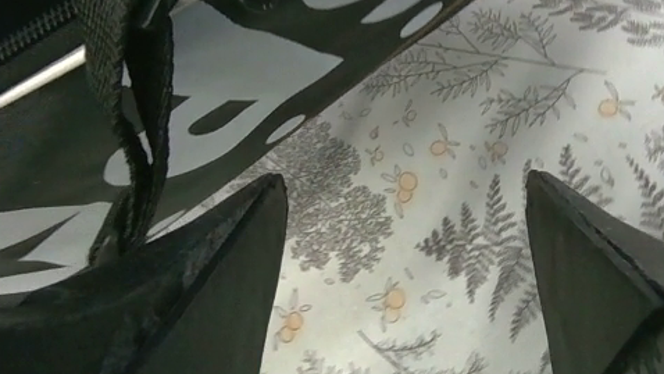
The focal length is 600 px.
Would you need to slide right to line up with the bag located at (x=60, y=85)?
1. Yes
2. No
2.
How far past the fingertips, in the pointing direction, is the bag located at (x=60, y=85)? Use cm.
1.0 centimetres
